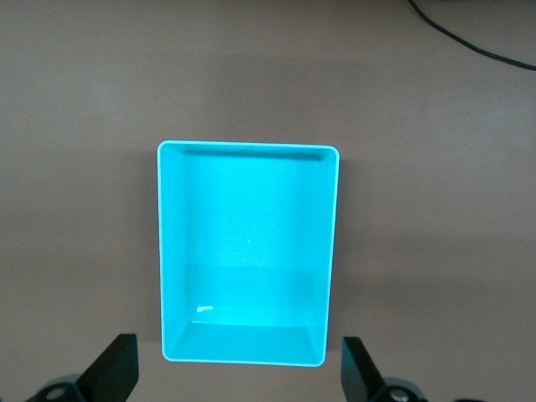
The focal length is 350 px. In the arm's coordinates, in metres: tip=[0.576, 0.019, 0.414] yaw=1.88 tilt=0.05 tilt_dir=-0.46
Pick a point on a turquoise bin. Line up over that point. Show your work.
Turquoise bin: pixel (248, 207)
Spot straight below the gripper: (264, 216)
Error right in the image: about -0.025 m
Error up in the image: about 0.015 m
Image right, in the arm's axes = (cos(yaw), sin(yaw)) = (cos(1.88), sin(1.88)) = (-0.304, 0.953)
Image up, in the arm's axes = (-sin(yaw), cos(yaw)) = (-0.953, -0.304)
Move = error right * image right + error up * image up = -0.025 * (-0.304, 0.953) + 0.015 * (-0.953, -0.304) = (-0.007, -0.028) m
Target = tip + move = (0.576, 0.019) + (-0.007, -0.028) = (0.569, -0.009) m
Distance to move = sqrt((-0.007)^2 + (-0.028)^2) = 0.029 m
Lined up already (within 0.02 m)? 0.029 >= 0.02, so no
